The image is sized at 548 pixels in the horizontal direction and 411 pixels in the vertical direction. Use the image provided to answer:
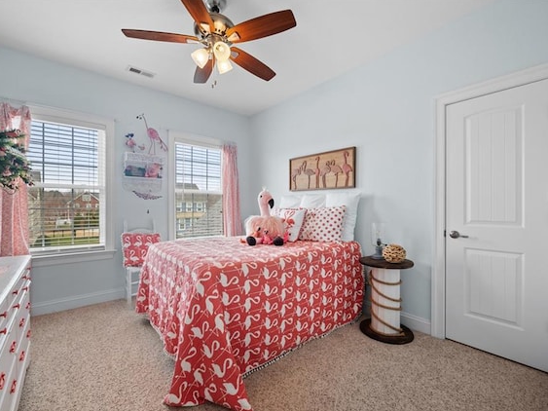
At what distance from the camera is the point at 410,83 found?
2476mm

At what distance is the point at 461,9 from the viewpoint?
2.05 m

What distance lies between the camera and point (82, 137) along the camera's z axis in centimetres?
291

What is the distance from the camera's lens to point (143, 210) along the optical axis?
3.29 meters

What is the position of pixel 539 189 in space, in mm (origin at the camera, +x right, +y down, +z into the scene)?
(1854, -112, 1803)

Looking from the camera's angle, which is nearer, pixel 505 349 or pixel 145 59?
pixel 505 349

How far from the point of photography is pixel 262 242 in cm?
251

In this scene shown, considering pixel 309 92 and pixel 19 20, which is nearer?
pixel 19 20

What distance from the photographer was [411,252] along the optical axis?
2453 millimetres

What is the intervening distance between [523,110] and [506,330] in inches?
64.1

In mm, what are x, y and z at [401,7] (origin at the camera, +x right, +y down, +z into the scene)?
(1006, -1567, 2014)

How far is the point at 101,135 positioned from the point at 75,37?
1055 mm

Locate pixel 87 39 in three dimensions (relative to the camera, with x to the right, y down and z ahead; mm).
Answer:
(-1754, -1555, 2317)

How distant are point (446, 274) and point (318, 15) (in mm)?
2444

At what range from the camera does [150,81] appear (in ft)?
10.2

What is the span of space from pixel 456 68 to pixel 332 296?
2.25 metres

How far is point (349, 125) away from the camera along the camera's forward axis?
2968mm

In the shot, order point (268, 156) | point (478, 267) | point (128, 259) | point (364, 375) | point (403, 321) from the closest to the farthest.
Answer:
point (364, 375) → point (478, 267) → point (403, 321) → point (128, 259) → point (268, 156)

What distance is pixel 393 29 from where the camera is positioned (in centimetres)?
227

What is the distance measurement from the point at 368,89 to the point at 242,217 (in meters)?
2.64

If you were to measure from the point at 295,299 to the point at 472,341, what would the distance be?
149cm

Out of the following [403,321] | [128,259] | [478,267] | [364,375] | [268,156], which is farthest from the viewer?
[268,156]
